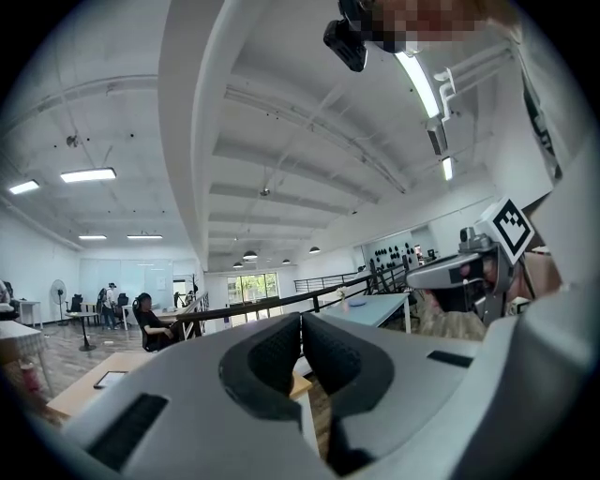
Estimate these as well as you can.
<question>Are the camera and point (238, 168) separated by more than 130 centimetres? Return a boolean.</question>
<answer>true</answer>
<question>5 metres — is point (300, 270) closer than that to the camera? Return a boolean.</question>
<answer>false</answer>
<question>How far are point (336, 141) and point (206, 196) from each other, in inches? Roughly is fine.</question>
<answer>~144 inches</answer>
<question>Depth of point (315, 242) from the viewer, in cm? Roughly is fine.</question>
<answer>Looks like 769 centimetres.</answer>
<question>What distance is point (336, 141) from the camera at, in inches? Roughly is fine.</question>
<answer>The camera is 90 inches from point (336, 141).</answer>
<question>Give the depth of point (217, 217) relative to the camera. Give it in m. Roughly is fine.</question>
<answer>Approximately 4.87 metres.</answer>
